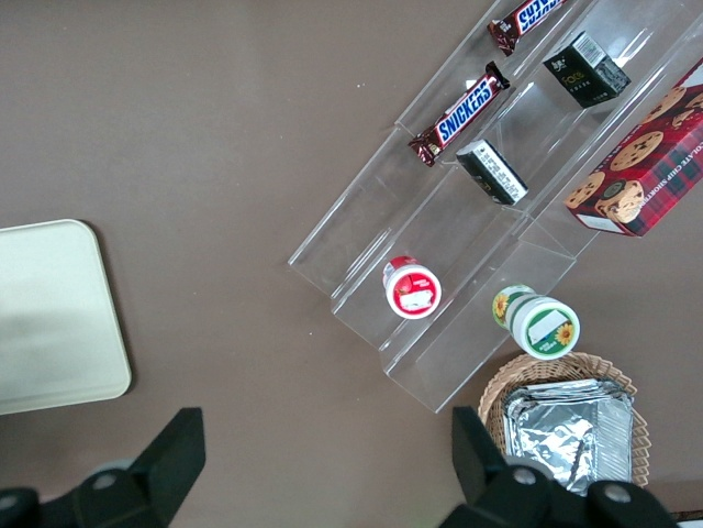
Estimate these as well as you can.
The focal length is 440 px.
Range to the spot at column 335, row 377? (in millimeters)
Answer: 641 mm
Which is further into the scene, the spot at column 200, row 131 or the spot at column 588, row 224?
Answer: the spot at column 200, row 131
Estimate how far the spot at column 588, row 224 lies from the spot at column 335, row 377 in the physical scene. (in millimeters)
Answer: 395 mm
